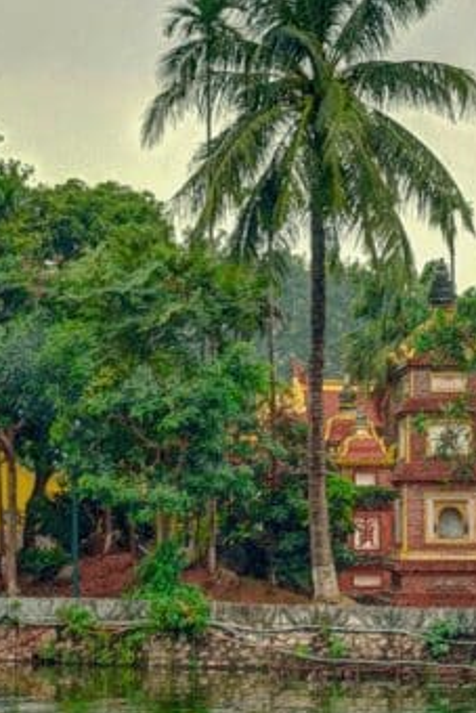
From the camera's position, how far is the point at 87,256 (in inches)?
1632

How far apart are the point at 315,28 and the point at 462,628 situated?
36.0 ft

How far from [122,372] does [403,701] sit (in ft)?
36.8

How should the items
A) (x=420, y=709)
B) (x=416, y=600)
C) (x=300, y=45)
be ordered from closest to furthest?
1. (x=420, y=709)
2. (x=300, y=45)
3. (x=416, y=600)

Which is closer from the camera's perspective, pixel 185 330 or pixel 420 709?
pixel 420 709

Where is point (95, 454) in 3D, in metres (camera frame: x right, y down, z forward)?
(-2.89, 1.98, 37.57)

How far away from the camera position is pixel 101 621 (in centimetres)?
3593

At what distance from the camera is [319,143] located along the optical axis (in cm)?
3308

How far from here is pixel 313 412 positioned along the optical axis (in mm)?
34033

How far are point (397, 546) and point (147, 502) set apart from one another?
8.58 meters

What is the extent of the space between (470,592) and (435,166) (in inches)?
496

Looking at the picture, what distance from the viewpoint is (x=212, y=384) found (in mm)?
36035

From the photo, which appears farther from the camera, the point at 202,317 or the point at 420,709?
the point at 202,317

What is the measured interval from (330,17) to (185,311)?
23.7ft

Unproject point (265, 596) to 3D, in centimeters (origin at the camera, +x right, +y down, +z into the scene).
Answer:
(59, 521, 4054)

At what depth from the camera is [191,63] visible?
1423 inches

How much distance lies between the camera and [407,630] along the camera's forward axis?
33.1 metres

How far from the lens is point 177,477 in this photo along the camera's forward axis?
3718 centimetres

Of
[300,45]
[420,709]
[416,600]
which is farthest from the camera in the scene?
[416,600]

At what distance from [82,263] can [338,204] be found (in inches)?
397

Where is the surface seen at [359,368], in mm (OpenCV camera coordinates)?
(3736, 347, 57171)

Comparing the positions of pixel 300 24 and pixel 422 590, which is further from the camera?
pixel 422 590

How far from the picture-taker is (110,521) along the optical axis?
150ft
